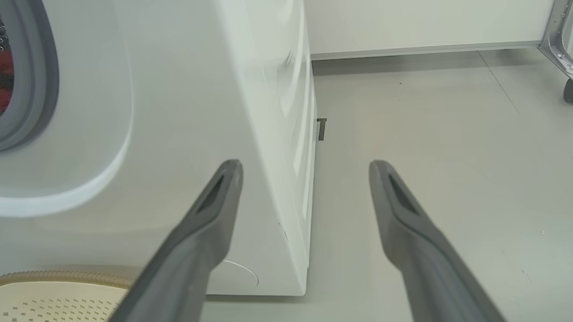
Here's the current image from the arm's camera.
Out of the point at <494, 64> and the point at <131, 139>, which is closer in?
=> point at <131, 139>
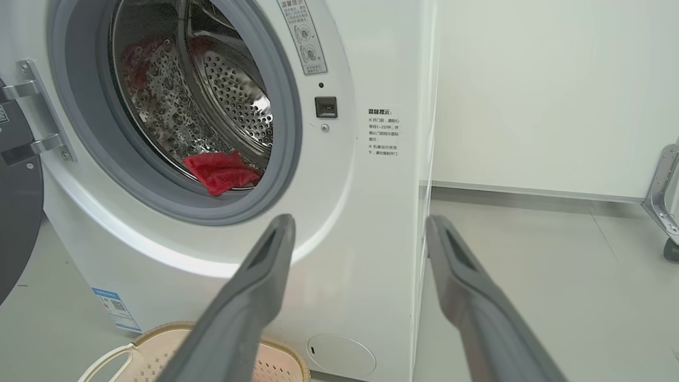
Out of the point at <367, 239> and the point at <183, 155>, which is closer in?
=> point at <367, 239>
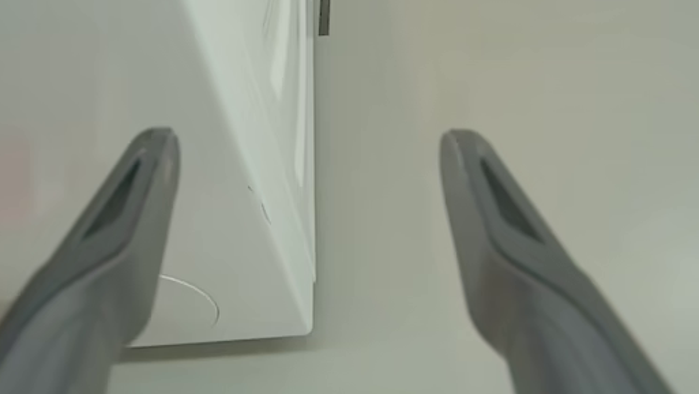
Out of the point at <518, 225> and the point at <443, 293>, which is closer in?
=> point at <518, 225>
